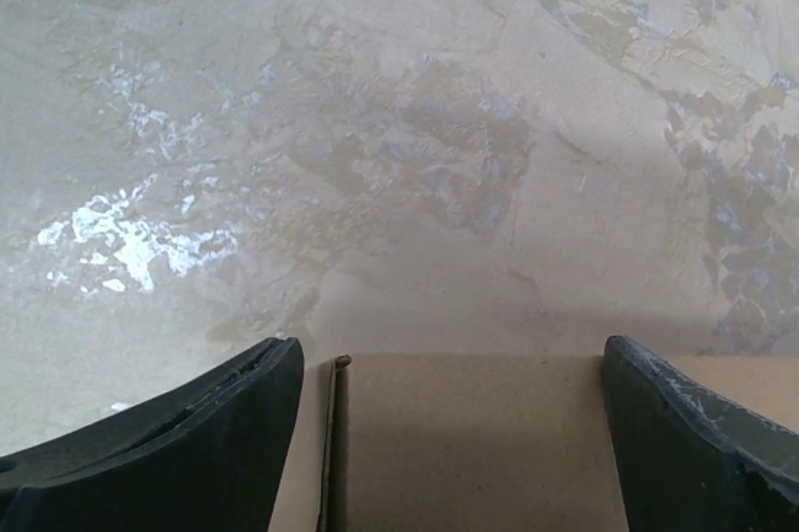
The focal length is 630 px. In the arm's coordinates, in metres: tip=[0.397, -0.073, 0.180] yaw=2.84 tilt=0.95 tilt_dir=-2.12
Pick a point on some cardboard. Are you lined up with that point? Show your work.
Cardboard: at (474, 500)
Spot straight below the gripper: (448, 351)
Error right in the picture ≈ 0.003 m
Error up in the picture ≈ -0.031 m
Picture right, in the arm's axes = (cos(yaw), sin(yaw)) = (cos(2.84), sin(2.84)) = (-0.955, 0.297)
Picture up, in the arm's axes = (-sin(yaw), cos(yaw)) = (-0.297, -0.955)
Move = error right * picture right + error up * picture up = 0.003 * (-0.955, 0.297) + (-0.031) * (-0.297, -0.955) = (0.006, 0.030) m
Target = tip + move = (0.397, -0.073) + (0.006, 0.030) = (0.403, -0.043) m
Distance to move = sqrt(0.006^2 + 0.030^2) = 0.031 m
Lined up (within 0.02 m)? 0.031 >= 0.02, so no
